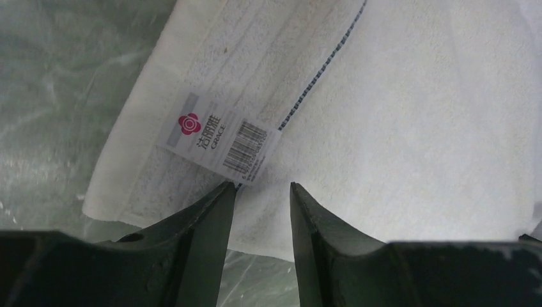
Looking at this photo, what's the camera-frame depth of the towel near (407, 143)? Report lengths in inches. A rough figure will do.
~8 in.
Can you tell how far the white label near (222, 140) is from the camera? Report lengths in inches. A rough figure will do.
~5 in.
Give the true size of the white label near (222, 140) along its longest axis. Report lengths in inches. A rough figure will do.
~2 in.
